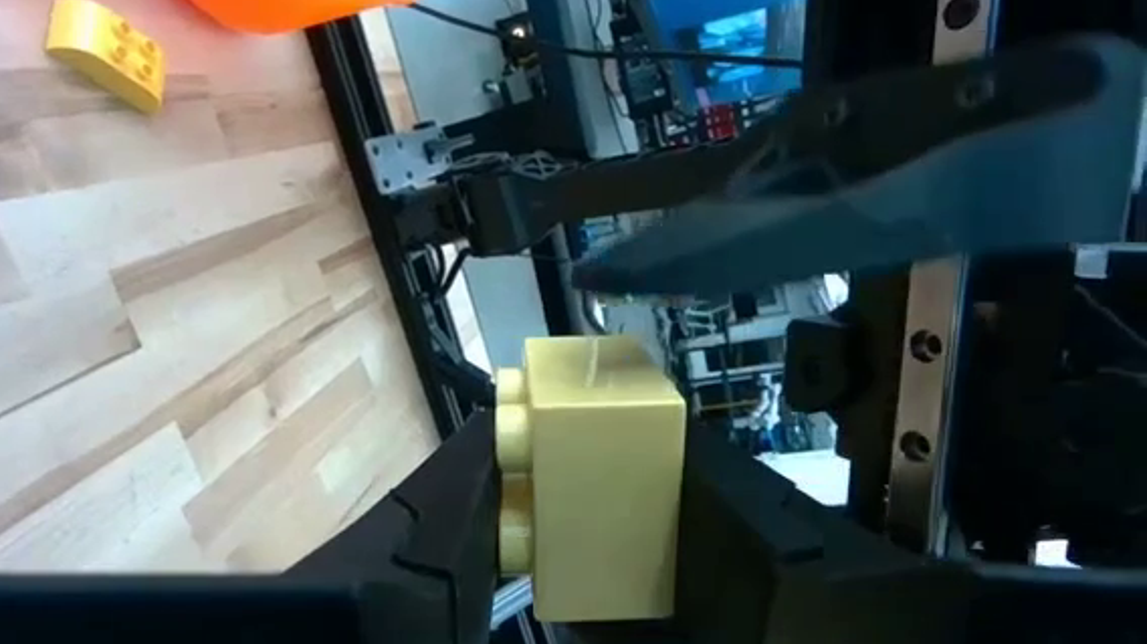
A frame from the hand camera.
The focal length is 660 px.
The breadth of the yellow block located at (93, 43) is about 4 cm.
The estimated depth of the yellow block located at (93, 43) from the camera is 33 cm.
